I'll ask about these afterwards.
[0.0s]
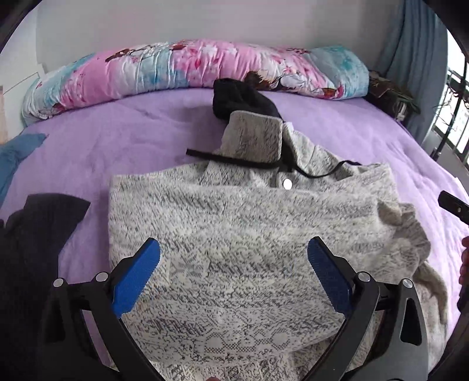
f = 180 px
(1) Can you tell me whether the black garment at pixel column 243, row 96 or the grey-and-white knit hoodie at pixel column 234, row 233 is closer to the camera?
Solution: The grey-and-white knit hoodie
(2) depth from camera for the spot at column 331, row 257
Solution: Approx. 8.2 cm
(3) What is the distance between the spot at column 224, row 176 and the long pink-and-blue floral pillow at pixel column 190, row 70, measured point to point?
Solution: Approx. 52.4 cm
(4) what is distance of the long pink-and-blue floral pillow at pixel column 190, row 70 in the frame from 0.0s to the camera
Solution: Approx. 55.1 cm
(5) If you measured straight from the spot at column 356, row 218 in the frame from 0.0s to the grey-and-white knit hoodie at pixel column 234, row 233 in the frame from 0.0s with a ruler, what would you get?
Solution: Approx. 17.8 cm
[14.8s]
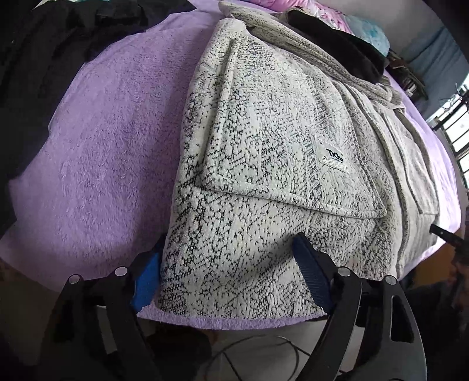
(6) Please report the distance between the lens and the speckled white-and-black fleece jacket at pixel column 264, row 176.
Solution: Approx. 10.2 cm
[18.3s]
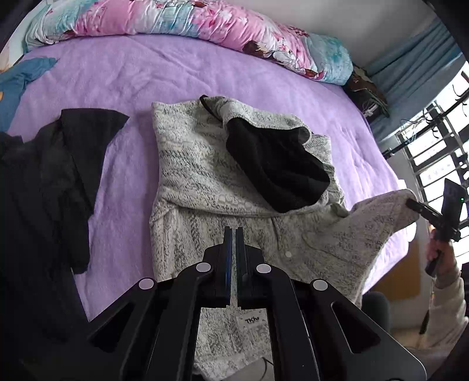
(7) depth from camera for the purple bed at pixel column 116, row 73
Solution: Approx. 40.0 cm
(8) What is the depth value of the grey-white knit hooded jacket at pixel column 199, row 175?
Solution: Approx. 30.4 cm
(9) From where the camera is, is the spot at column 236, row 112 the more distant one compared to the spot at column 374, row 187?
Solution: No
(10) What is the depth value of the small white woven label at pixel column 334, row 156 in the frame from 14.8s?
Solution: Approx. 14.2 cm
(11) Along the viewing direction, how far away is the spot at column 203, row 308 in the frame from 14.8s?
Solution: Approx. 8.3 cm
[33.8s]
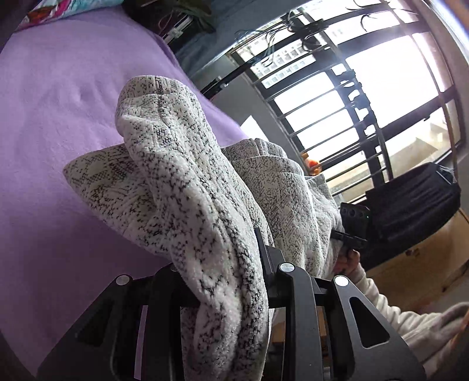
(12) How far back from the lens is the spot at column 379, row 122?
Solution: Approx. 85.1 cm
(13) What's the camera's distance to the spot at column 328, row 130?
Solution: Approx. 102.8 cm
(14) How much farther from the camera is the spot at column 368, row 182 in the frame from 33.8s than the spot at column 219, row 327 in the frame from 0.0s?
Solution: 96.5 cm
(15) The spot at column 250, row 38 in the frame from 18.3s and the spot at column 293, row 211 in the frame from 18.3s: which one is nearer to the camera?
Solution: The spot at column 293, row 211 in the frame from 18.3s
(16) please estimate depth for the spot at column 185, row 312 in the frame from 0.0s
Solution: Approx. 13.6 cm
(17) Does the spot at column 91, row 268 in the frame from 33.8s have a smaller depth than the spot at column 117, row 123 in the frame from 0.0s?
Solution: Yes
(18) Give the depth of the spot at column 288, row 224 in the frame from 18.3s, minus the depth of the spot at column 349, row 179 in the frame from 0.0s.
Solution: 11.9 cm
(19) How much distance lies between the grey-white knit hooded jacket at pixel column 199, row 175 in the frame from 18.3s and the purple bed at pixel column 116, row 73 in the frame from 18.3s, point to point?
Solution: Approx. 48.1 cm
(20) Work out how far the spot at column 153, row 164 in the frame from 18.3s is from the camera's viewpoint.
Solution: Approx. 31.7 cm
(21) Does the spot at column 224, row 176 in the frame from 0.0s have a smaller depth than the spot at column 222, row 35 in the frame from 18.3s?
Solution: Yes
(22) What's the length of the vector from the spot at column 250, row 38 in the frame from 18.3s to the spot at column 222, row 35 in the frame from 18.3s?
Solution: Approx. 12.3 cm
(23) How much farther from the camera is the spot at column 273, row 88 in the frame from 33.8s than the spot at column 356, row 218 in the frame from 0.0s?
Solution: 71.6 cm
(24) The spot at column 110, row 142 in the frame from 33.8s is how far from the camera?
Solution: Approx. 24.6 cm
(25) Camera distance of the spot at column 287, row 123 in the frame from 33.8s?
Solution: Approx. 103.8 cm
